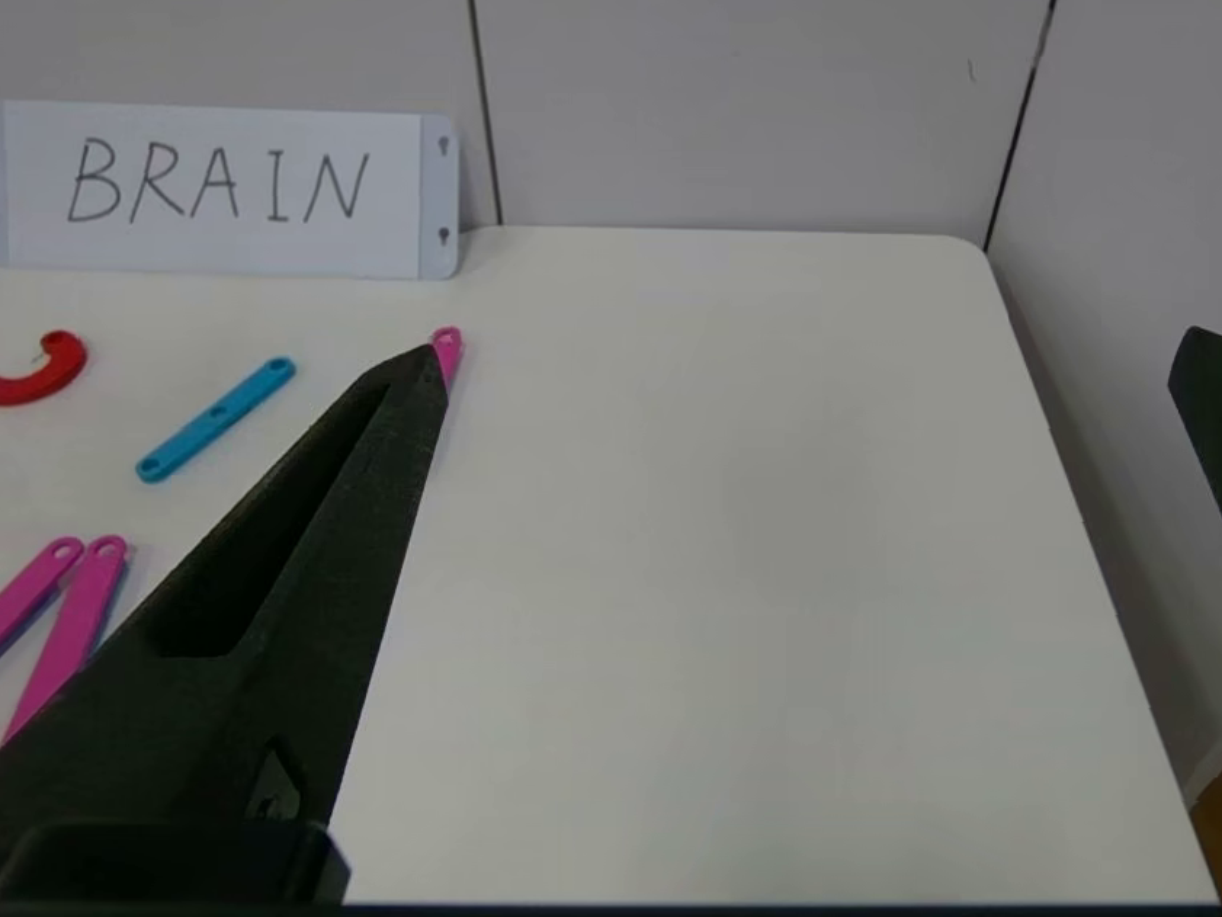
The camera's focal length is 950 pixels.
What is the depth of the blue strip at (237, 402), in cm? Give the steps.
Physical size ~ 11.3 cm
Edges: (141, 478), (290, 361)
Size in the image = sqrt((290 - 141)**2 + (478 - 361)**2) = 189 px
Distance from the camera = focal length * physical size / size in the image = 950 * 11.3 / 189 = 56.8 cm
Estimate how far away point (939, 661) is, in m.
0.492
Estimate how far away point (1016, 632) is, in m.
0.506
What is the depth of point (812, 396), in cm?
63.1
